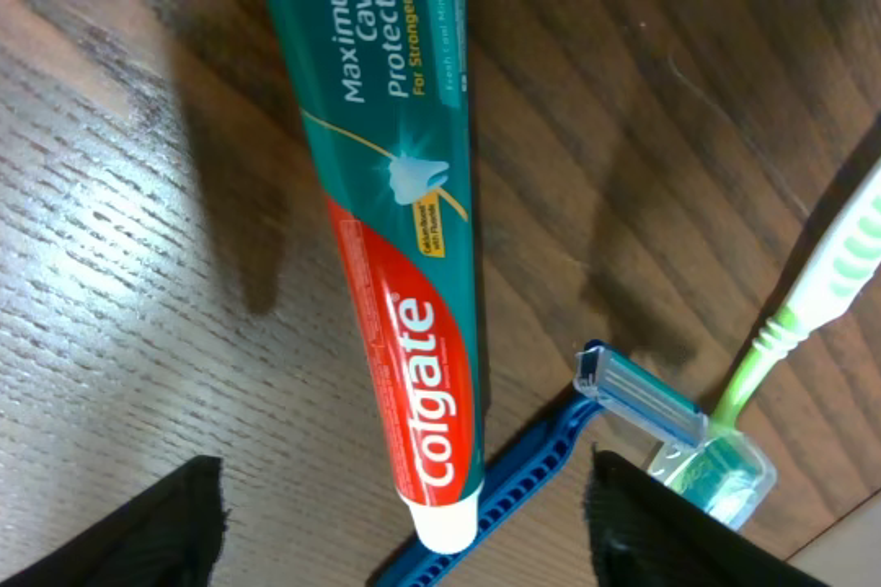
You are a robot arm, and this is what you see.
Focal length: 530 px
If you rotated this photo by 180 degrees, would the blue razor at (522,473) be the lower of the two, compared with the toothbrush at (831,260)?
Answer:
no
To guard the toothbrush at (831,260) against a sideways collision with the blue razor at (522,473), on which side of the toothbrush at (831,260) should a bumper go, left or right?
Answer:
left
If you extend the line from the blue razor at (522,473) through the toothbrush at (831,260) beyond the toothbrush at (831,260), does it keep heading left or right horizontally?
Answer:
right
